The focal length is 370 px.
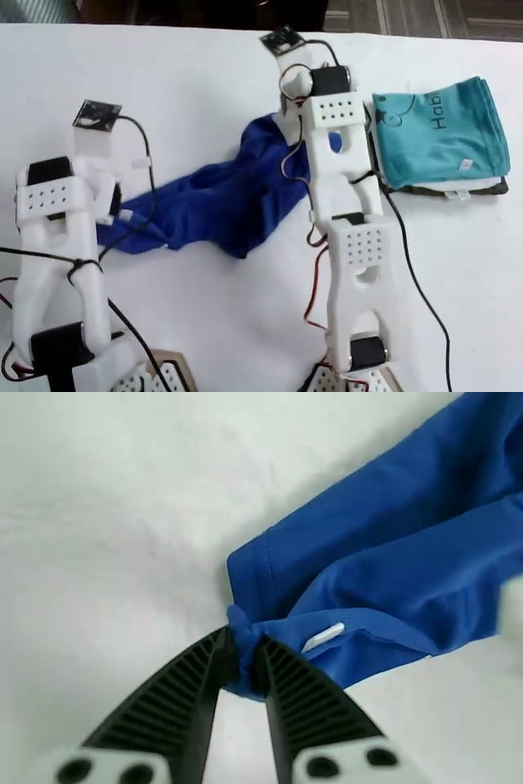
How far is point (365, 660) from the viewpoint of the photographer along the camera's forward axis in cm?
16.6

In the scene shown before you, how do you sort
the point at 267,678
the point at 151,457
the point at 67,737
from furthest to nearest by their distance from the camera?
the point at 67,737, the point at 151,457, the point at 267,678

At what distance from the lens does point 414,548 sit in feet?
0.500

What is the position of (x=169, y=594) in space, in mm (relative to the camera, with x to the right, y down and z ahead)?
(-46, 3, 187)

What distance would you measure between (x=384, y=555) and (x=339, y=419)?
0.063 meters

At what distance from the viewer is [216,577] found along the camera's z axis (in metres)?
0.183

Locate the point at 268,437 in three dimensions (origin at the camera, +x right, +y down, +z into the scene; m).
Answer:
(0.003, -0.068, 0.167)

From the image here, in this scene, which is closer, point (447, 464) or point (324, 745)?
point (324, 745)

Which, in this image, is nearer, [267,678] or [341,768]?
[341,768]

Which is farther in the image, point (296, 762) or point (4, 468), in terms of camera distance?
point (4, 468)

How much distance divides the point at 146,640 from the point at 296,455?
119 mm

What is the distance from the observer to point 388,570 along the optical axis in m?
0.155

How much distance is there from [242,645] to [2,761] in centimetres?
19.0

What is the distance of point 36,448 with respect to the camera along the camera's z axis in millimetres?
176

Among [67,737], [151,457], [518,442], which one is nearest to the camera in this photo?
[518,442]

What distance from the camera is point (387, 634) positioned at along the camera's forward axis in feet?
0.513

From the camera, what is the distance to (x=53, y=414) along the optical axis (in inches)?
6.78

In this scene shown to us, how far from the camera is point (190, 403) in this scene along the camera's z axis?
6.56 inches

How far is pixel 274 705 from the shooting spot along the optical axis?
95 mm

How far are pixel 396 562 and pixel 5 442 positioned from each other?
0.191 metres

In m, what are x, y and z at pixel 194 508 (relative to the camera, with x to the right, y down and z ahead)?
(-0.032, -0.038, 0.177)

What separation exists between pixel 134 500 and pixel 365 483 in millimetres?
108

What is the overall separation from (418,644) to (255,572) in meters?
0.079
